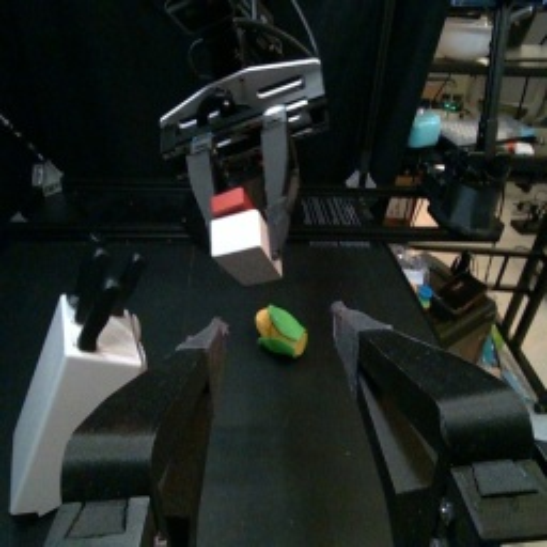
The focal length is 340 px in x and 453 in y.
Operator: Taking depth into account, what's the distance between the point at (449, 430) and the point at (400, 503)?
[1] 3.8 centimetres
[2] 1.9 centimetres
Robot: [1] 3.8 centimetres
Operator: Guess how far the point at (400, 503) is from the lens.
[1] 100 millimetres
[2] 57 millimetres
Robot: [1] 100 millimetres
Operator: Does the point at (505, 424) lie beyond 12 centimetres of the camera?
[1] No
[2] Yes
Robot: [1] No
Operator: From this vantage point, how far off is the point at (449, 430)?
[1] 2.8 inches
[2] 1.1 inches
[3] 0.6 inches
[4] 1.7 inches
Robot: [1] 2.8 inches
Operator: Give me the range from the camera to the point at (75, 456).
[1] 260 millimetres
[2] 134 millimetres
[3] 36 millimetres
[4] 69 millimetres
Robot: [4] 69 millimetres
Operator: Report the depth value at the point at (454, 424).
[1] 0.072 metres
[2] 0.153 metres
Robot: [1] 0.072 metres
